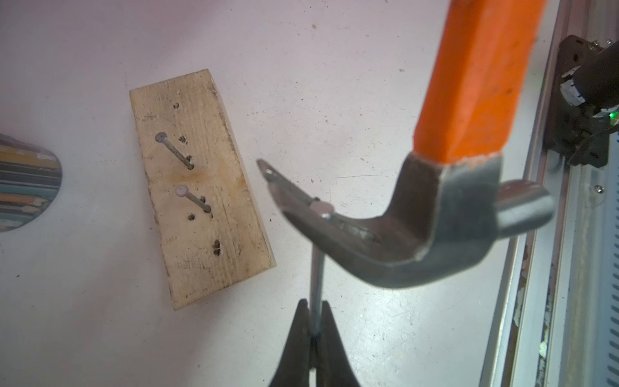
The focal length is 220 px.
1. Could you check which is nearer to the camera, the spot at pixel (309, 51) or the spot at pixel (154, 127)? Tell me briefly.
Should be the spot at pixel (154, 127).
2. Could you check which is nearer to the camera, the spot at pixel (563, 71) or the spot at pixel (142, 292)? Tell me briefly.
Should be the spot at pixel (142, 292).
3. Could you check which is nearer to the camera, the spot at pixel (205, 185) or the spot at pixel (66, 86)? Tell me briefly.
Should be the spot at pixel (205, 185).
4. Give me the range from the camera to the spot at pixel (367, 119). Tell me briefly.
Close to 0.268 m.
